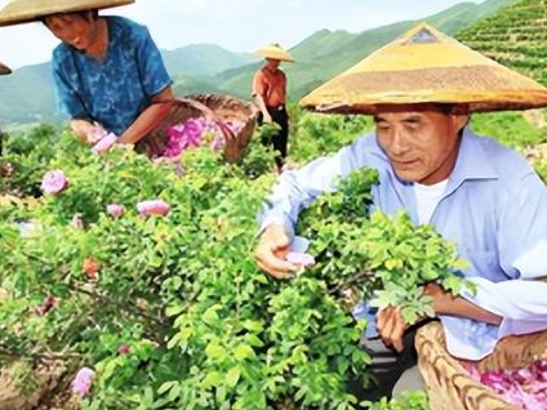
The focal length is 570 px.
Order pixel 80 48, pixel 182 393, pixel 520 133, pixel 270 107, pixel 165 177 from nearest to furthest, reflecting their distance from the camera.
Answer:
pixel 182 393 → pixel 165 177 → pixel 80 48 → pixel 270 107 → pixel 520 133

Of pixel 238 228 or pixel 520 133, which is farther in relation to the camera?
pixel 520 133

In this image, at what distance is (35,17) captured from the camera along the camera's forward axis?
104 inches

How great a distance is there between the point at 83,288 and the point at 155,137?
118cm

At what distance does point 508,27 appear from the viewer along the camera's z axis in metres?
40.5

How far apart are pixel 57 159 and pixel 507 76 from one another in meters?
1.97

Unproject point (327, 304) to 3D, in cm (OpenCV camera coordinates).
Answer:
(15, 28, 157)

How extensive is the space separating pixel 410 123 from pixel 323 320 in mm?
634

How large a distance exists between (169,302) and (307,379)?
62 cm

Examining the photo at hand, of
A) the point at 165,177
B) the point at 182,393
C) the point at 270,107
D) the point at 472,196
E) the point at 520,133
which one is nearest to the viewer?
the point at 182,393

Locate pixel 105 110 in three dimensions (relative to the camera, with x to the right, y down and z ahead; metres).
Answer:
(-0.88, -0.50, 2.99)

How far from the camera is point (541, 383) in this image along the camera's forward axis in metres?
1.76

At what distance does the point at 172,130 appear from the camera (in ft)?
10.1

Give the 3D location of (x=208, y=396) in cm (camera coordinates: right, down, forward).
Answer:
(-16, 48, 142)

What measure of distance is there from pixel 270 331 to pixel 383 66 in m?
0.82

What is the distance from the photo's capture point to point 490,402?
1.31m

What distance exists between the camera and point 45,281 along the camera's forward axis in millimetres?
1838

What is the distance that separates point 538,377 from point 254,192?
1.10 metres

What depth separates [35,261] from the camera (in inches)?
70.6

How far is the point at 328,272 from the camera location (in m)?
1.62

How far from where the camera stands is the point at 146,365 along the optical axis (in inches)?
80.8

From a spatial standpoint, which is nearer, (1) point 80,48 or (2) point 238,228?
(2) point 238,228

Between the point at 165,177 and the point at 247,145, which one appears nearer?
the point at 165,177
